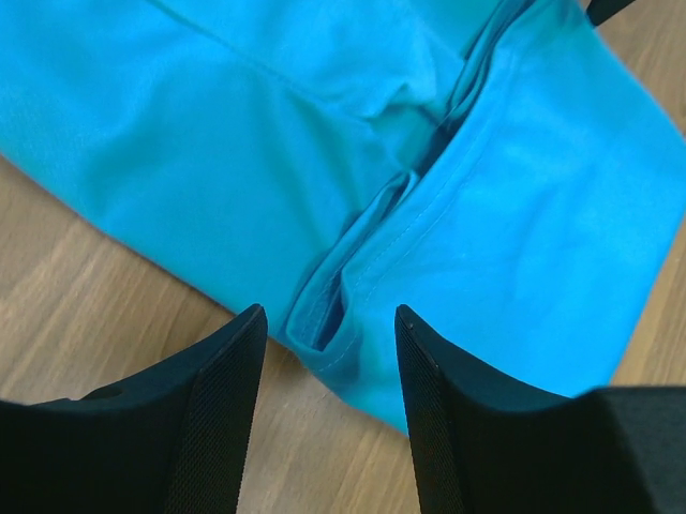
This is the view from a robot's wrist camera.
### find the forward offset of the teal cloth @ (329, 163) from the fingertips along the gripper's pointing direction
Close to 0.068m.

